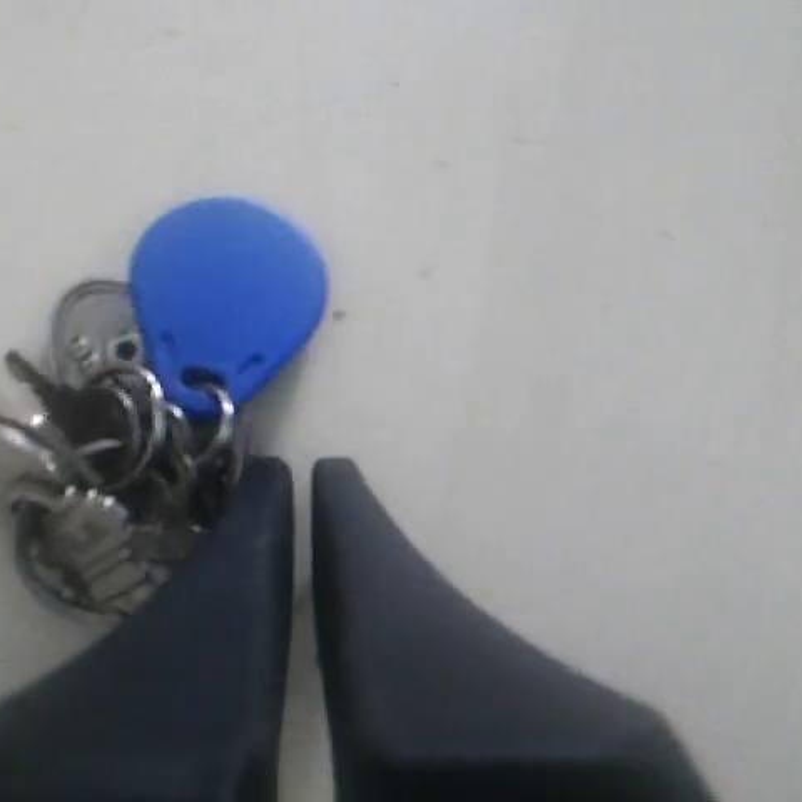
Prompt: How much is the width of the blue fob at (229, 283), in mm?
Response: 30 mm

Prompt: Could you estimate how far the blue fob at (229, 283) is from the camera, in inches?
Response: 5 in

